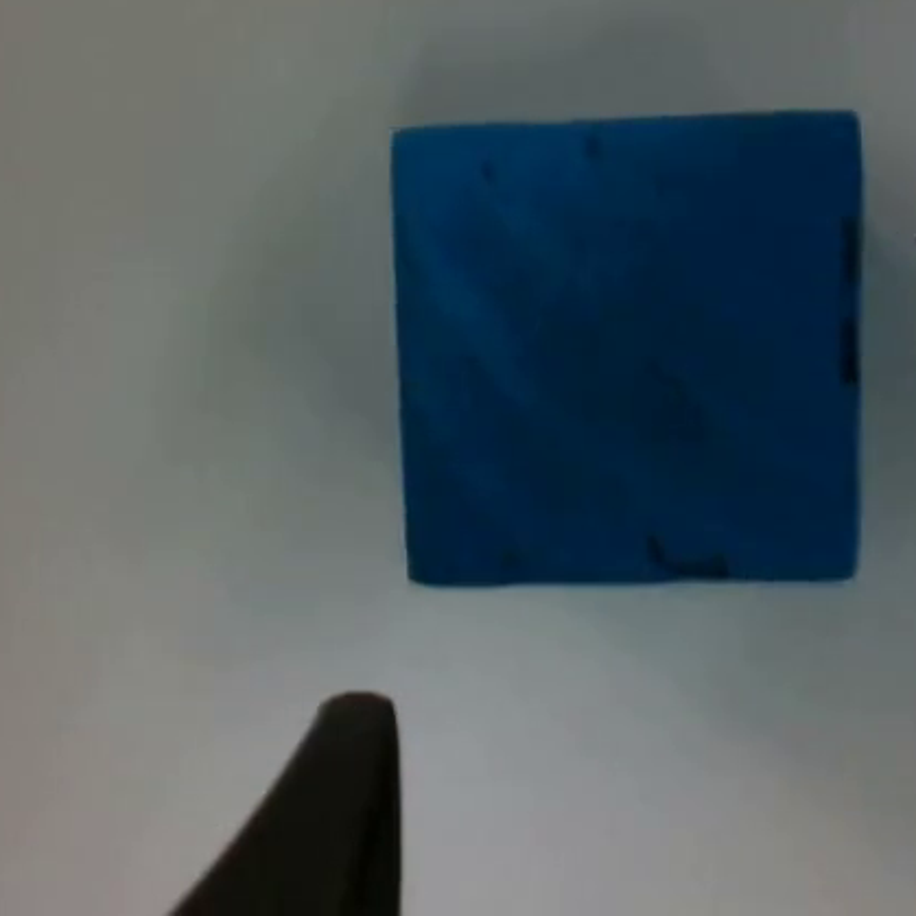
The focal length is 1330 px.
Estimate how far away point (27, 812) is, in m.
0.20
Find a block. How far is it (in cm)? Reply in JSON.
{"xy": [628, 346], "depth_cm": 14.5}
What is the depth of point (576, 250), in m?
0.14
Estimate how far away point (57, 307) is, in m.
0.19
